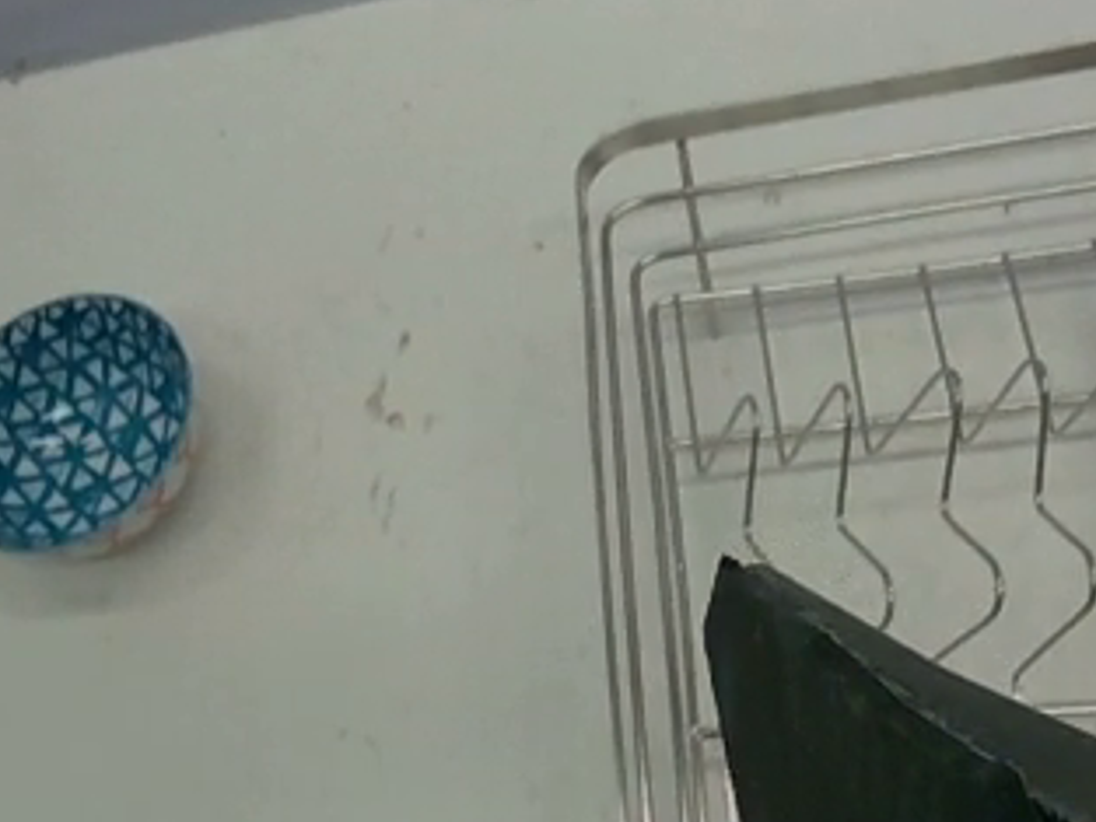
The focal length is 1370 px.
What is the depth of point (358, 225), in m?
0.62
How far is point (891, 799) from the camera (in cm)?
10.1
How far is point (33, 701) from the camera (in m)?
0.56
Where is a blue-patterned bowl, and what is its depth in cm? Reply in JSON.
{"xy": [61, 424], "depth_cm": 59.6}
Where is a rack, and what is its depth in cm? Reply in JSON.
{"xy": [880, 379], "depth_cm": 51.0}
